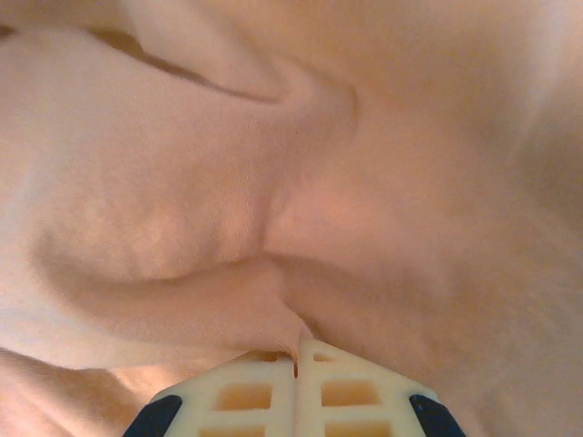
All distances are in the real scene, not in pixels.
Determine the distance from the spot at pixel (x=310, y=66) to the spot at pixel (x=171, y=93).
0.042 m.
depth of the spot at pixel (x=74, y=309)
0.097 m.
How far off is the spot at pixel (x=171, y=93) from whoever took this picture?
0.105 m.
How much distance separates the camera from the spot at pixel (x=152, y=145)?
0.102 m.
